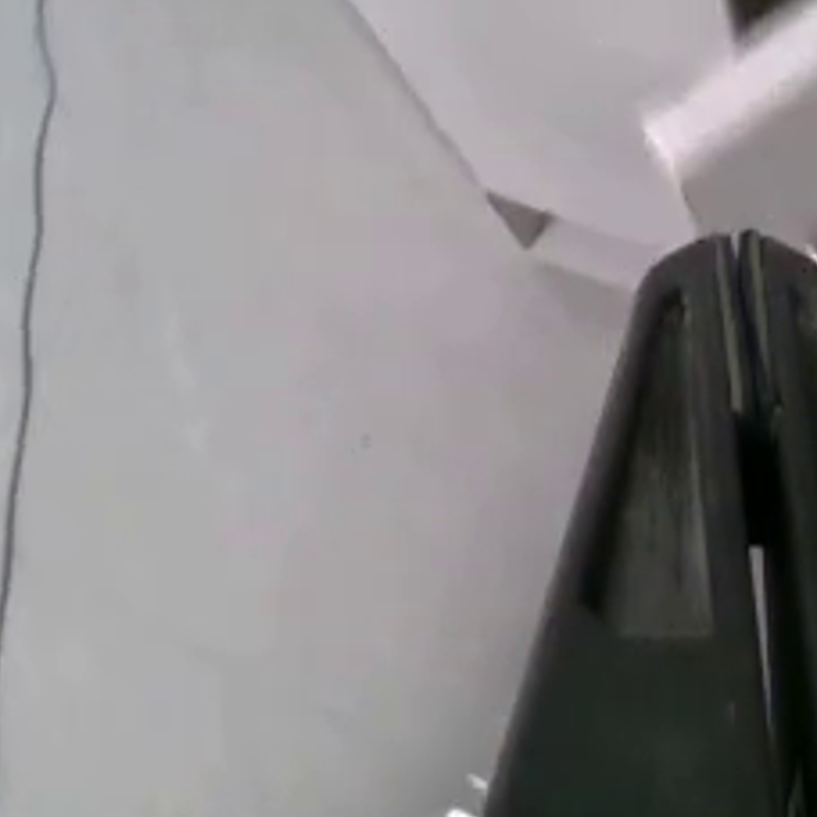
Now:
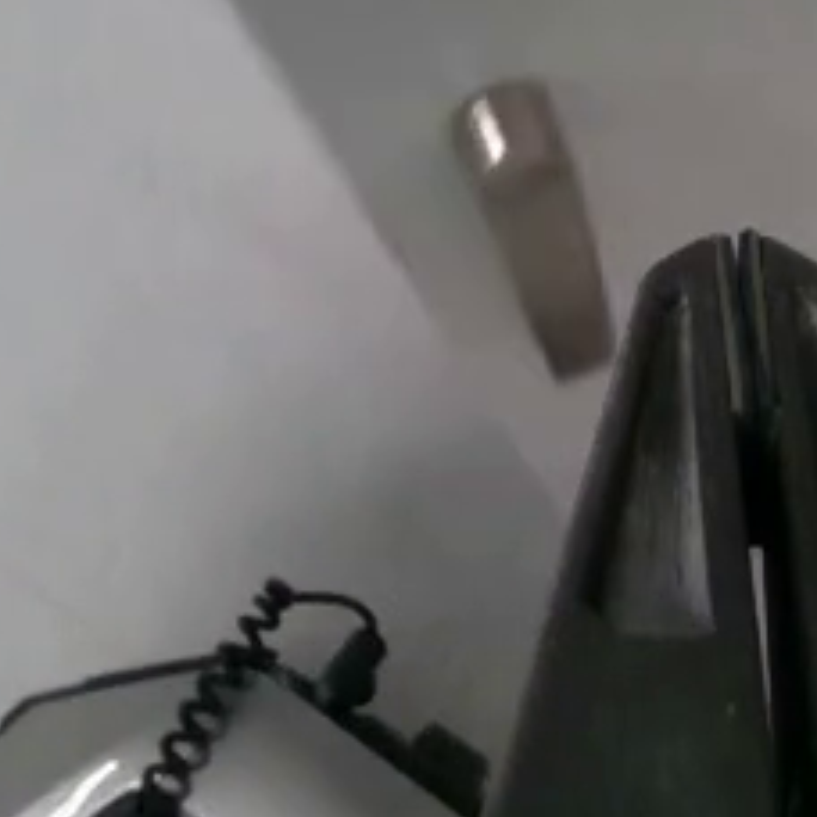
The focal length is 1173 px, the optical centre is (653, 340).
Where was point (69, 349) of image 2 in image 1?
[310, 490]
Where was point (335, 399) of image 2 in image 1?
[548, 493]
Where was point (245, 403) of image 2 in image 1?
[470, 510]
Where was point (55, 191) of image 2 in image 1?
[274, 354]
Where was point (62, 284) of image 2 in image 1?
[294, 434]
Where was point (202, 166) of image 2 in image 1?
[395, 308]
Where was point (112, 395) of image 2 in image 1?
[354, 524]
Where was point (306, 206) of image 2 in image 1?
[491, 325]
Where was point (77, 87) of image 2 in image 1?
[277, 260]
